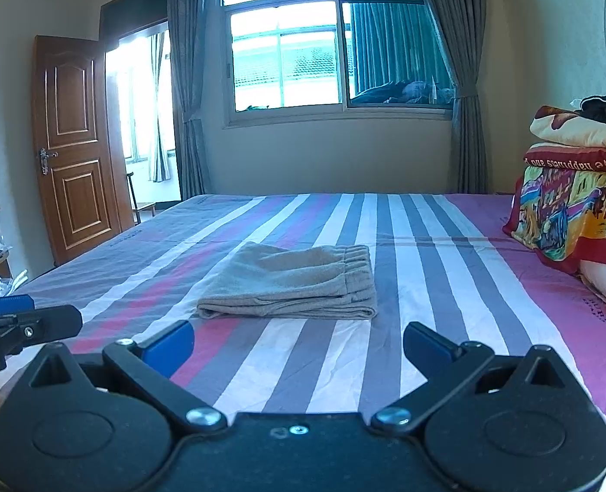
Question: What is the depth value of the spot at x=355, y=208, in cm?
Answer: approximately 124.0 cm

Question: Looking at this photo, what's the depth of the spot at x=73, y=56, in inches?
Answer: approximately 73.6 in

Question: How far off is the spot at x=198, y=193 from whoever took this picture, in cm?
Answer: approximately 223.1 cm

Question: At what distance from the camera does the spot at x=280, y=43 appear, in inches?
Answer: approximately 86.2 in

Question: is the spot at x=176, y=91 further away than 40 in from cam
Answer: yes

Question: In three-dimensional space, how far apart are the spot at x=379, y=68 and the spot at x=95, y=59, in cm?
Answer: approximately 247.3 cm

